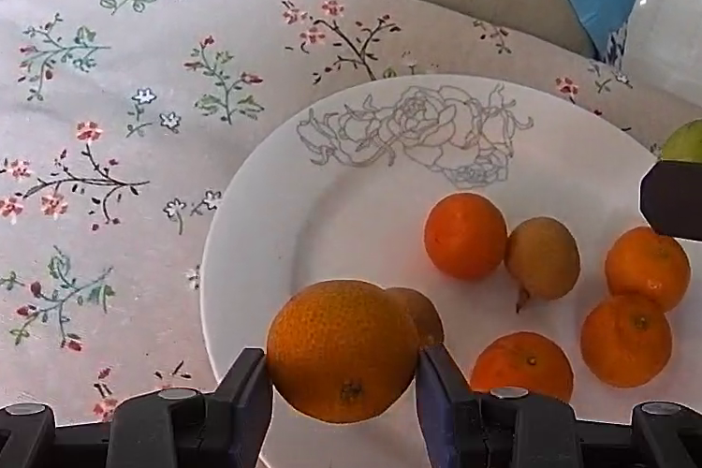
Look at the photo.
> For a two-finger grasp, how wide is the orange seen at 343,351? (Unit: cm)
3.1 cm
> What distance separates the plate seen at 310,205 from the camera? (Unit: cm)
25.5 cm
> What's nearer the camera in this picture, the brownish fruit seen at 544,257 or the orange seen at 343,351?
the orange
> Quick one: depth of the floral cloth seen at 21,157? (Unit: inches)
10.3 in
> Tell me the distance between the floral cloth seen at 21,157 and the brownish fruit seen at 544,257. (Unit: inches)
8.1 in
